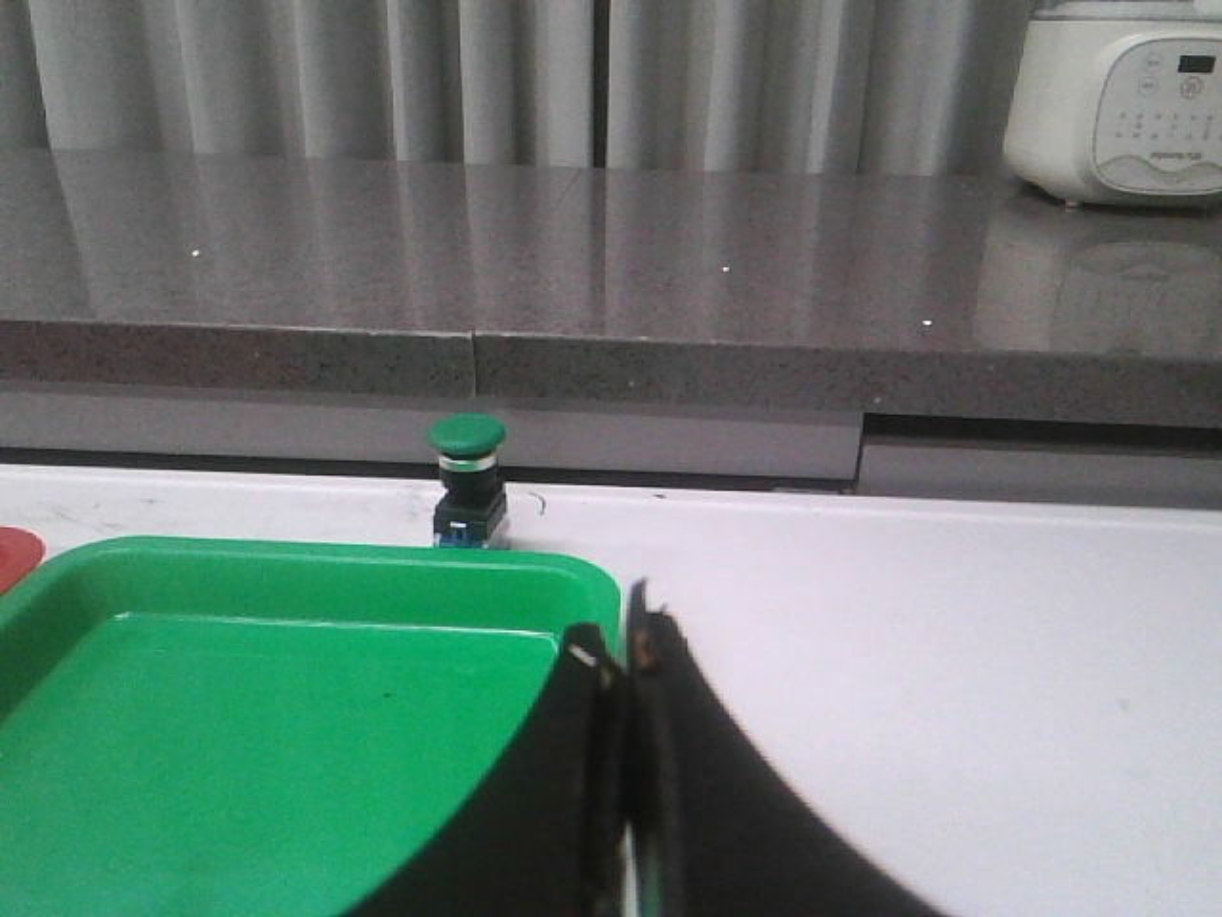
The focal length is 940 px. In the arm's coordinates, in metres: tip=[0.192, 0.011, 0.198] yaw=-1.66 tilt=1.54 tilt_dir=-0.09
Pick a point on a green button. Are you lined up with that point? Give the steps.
Green button: pixel (466, 476)
Going straight down, the gripper lands: below the image
Gap right in the image ≈ -0.074 m
Gap up in the image ≈ 0.313 m
Image right, in the arm's axes = (cos(yaw), sin(yaw)) = (cos(-1.66), sin(-1.66)) = (-0.089, -0.996)
Image up, in the arm's axes = (-sin(yaw), cos(yaw)) = (0.996, -0.089)
Move = gap right · image right + gap up · image up = -0.074 · (-0.089, -0.996) + 0.313 · (0.996, -0.089) = (0.318, 0.046) m
Target = tip + move = (0.192, 0.011) + (0.318, 0.046) = (0.510, 0.057) m
Distance to move = √(0.318² + 0.046²) = 0.321 m
Lined up (within 0.02 m)? 0.321 ≥ 0.02, so no
